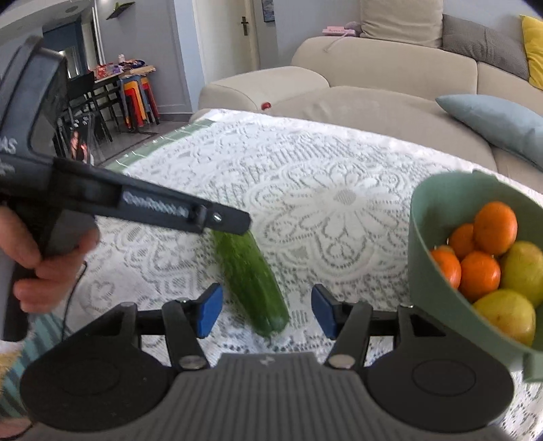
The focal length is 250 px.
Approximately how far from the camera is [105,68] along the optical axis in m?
2.379

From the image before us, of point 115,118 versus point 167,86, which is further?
point 115,118

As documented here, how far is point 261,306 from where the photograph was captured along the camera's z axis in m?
0.179

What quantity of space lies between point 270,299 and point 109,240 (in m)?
0.253

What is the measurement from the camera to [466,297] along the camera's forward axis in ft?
0.538

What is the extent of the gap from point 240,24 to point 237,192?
3.014m

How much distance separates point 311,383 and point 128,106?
3.006 metres

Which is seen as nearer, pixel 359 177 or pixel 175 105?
pixel 359 177

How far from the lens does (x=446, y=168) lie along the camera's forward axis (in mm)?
375

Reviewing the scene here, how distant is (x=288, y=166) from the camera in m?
0.405

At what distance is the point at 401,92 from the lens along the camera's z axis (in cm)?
94.9

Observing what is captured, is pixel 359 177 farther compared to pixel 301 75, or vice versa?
pixel 301 75

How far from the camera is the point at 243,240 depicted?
0.223m

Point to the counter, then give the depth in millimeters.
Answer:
(305, 163), 411 millimeters

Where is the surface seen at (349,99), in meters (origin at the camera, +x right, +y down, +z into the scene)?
(0.274, -0.434, 0.749)

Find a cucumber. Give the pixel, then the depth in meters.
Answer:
(251, 282), 0.191 meters

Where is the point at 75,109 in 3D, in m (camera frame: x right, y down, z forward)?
(-2.320, -1.431, 2.166)

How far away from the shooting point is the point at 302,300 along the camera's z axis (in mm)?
212

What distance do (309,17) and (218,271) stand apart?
65.80 inches
